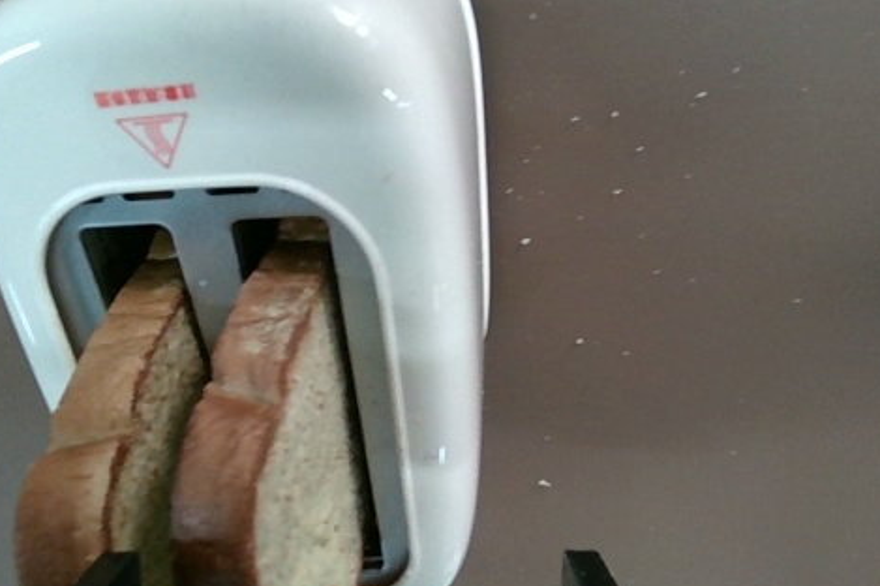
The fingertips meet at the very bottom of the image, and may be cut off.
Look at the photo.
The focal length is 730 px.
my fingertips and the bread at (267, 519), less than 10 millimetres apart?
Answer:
No
